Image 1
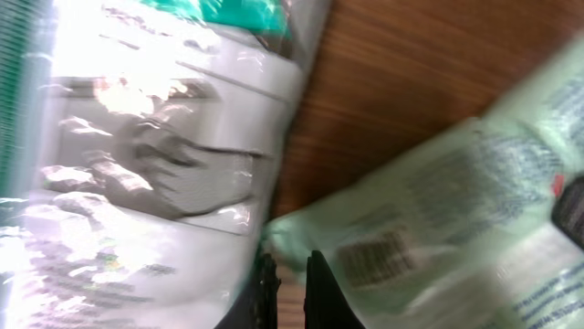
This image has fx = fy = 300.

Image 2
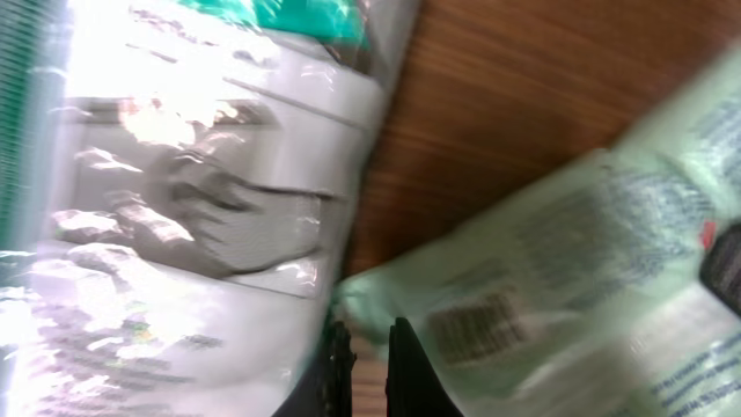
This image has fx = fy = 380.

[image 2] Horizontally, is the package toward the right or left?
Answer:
left
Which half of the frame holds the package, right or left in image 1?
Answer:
left
